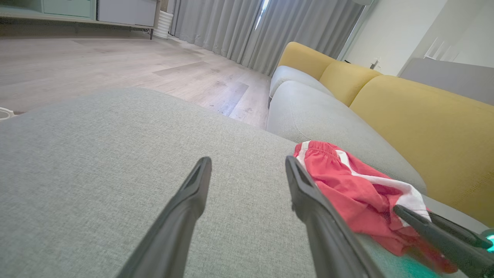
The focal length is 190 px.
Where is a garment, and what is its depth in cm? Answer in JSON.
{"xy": [362, 192], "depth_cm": 21.7}
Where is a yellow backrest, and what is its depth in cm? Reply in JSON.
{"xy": [433, 122], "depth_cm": 78.1}
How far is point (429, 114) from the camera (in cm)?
81.5
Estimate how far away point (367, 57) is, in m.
2.183
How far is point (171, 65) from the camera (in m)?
1.834
